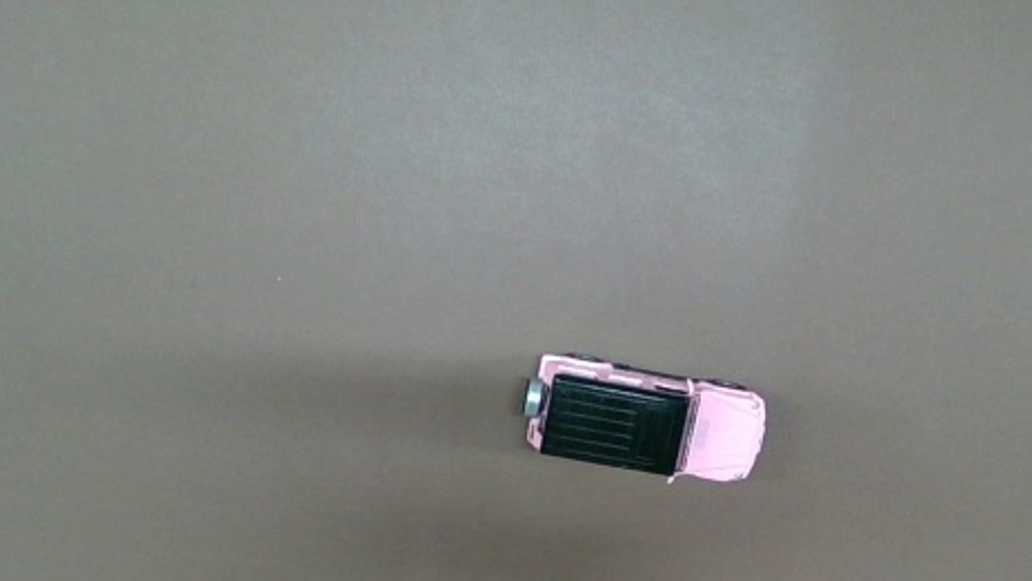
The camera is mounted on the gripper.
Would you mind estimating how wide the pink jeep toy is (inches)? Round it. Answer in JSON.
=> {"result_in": 2}
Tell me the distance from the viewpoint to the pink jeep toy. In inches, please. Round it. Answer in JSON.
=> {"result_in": 17}
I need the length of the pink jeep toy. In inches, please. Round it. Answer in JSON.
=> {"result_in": 5}
